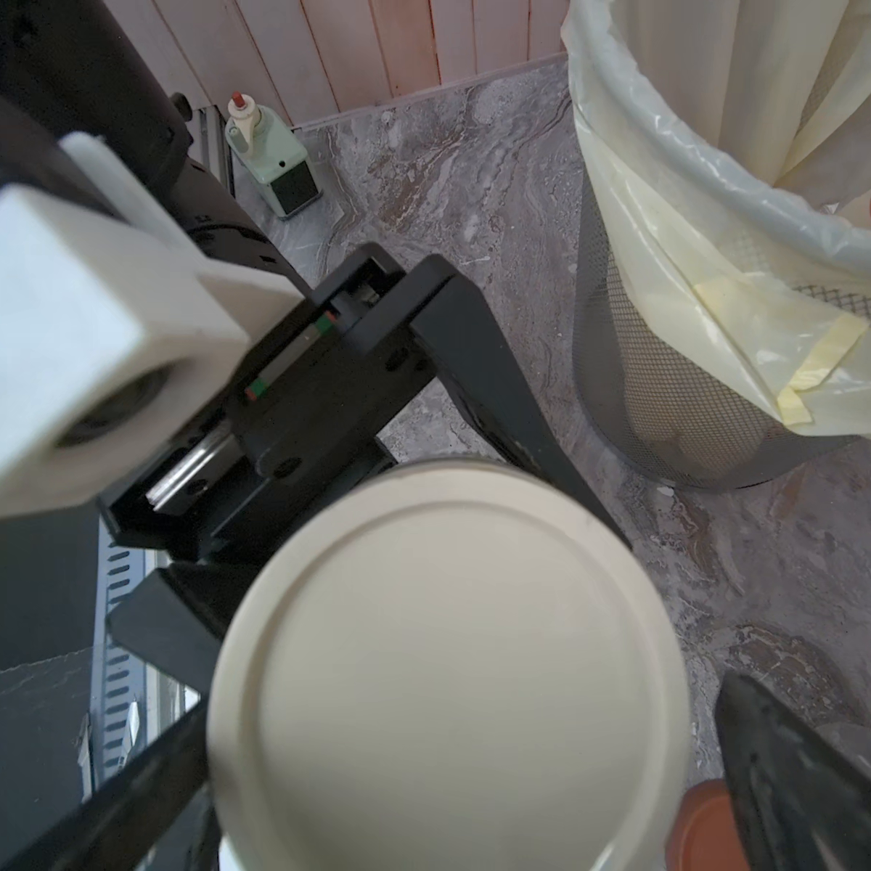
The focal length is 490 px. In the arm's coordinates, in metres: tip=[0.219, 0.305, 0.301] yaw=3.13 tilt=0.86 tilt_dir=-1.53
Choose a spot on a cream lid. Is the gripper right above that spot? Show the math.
Cream lid: pixel (447, 678)
Where the gripper would land: (493, 707)
Error right in the image ≈ -0.007 m
Error up in the image ≈ 0.006 m
Image right, in the arm's axes = (cos(yaw), sin(yaw)) = (cos(3.13), sin(3.13)) = (-1.000, 0.012)
Image up, in the arm's axes = (-sin(yaw), cos(yaw)) = (-0.012, -1.000)
Move = error right · image right + error up · image up = -0.007 · (-1.000, 0.012) + 0.006 · (-0.012, -1.000) = (0.007, -0.006) m
New position = tip + move = (0.219, 0.305) + (0.007, -0.006) = (0.226, 0.299) m
Length of the move = √(0.007² + (-0.006)²) = 0.009 m
Lined up (within 0.02 m)? 0.009 < 0.02, so yes
